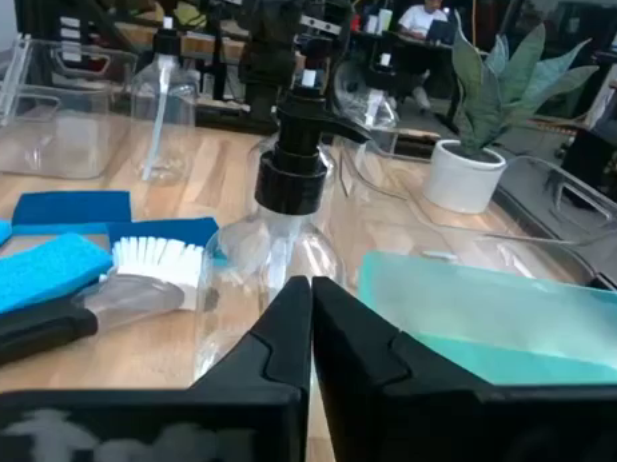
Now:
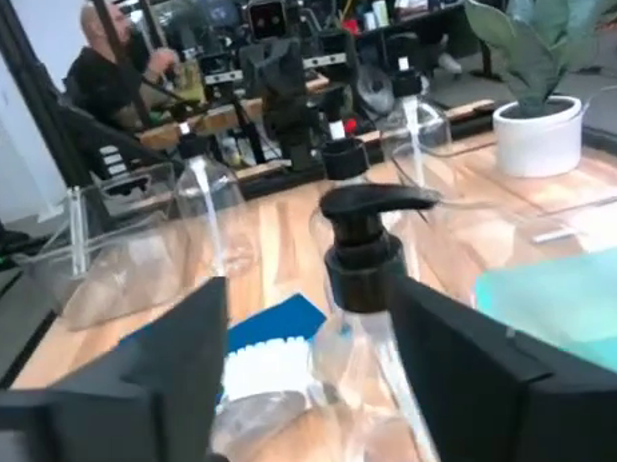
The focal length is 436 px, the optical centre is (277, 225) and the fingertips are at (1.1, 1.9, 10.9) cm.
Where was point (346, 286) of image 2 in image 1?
[271, 182]
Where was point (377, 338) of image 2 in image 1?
[276, 239]
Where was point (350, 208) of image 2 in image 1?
[299, 116]
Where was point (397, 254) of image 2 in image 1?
[320, 172]
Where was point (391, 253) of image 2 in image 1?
[316, 169]
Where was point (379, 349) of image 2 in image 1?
[275, 250]
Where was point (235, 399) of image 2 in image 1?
[122, 274]
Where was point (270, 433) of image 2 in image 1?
[141, 315]
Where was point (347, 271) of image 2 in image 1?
[277, 170]
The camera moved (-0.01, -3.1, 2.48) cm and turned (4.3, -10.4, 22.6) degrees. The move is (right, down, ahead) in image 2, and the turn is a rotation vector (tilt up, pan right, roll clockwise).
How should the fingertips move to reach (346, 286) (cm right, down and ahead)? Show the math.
Match in image 1: (271, 182)
Lens distortion: small
With the camera's turn undone = (271, 182) rotated by (-4.3, 10.4, -22.6) degrees = (339, 204)
Disparity in y = 204 - 286 = -82 px
Pixels from centre = 204 - 225 = -21 px
Depth = (focal length * move down - pixels from centre * move ahead) / disparity = (436 * (-3.1) - (-21) * 2.48) / (-82) = (-1351.6 - (-52.08)) / (-82) = -1299.52 / (-82) = 15.8 cm
Right of the camera = (x - centre x) * depth / focal length = (346 - 277) * 15.8 / 436 = 2.5 cm
Down from the camera = (y - centre y) * depth / focal length = (286 - 225) * 15.8 / 436 = 2.2 cm
From the fingertips = (right, down, depth) - fingertips = (2.5, 2.2, 15.8) - (1.1, 1.9, 10.9) = (1.4, 0.3, 4.9) cm
Would closing now pinch that exact spot? no
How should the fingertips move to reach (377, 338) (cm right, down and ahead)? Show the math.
Match in image 1: (276, 239)
Lens distortion: small
With the camera's turn undone = (276, 239) rotated by (-4.3, 10.4, -22.6) degrees = (366, 255)
Disparity in y = 255 - 338 = -83 px
Pixels from centre = 255 - 225 = 30 px
Depth = (focal length * move down - pixels from centre * move ahead) / disparity = (436 * (-3.1) - 30 * 2.48) / (-83) = (-1351.6 - 74.4) / (-83) = -1426 / (-83) = 17.2 cm
Right of the camera = (x - centre x) * depth / focal length = (377 - 277) * 17.2 / 436 = 3.9 cm
Down from the camera = (y - centre y) * depth / focal length = (338 - 225) * 17.2 / 436 = 4.5 cm
From the fingertips = (right, down, depth) - fingertips = (3.9, 4.5, 17.2) - (1.1, 1.9, 10.9) = (2.8, 2.6, 6.3) cm
Would closing now pinch that exact spot? no
